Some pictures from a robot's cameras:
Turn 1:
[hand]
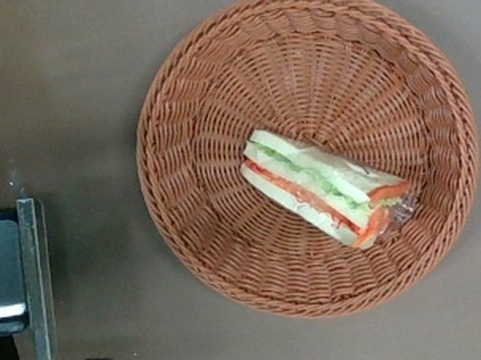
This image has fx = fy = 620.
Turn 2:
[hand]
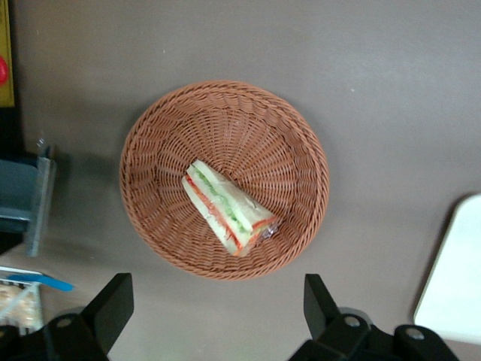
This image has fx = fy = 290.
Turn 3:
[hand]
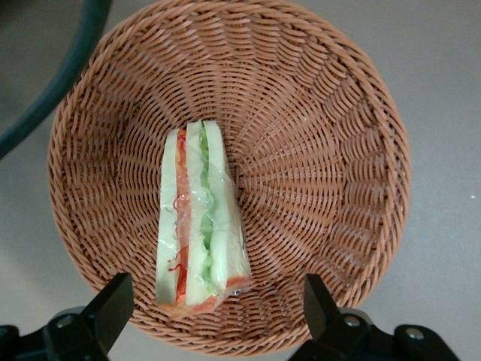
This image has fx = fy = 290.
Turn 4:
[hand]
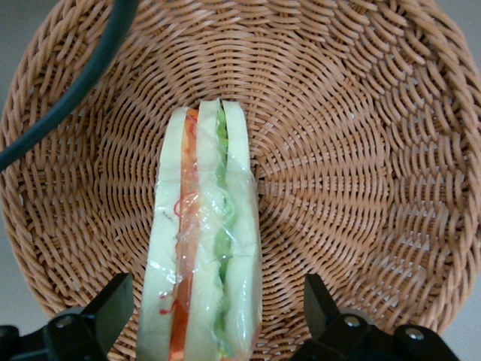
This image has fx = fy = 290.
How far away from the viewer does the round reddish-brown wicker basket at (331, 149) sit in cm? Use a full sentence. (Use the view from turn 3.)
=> Relative to the camera, the round reddish-brown wicker basket at (331, 149) sits at a depth of 25.7 cm.
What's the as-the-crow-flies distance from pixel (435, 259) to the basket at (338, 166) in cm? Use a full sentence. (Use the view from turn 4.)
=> A string stretched from pixel (435, 259) to the basket at (338, 166) would measure 8.0 cm.
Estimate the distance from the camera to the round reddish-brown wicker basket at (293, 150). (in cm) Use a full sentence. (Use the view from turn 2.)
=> The z-distance from the camera to the round reddish-brown wicker basket at (293, 150) is 42.2 cm.
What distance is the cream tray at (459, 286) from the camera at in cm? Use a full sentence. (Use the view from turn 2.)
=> Relative to the camera, the cream tray at (459, 286) sits at a depth of 48.1 cm.
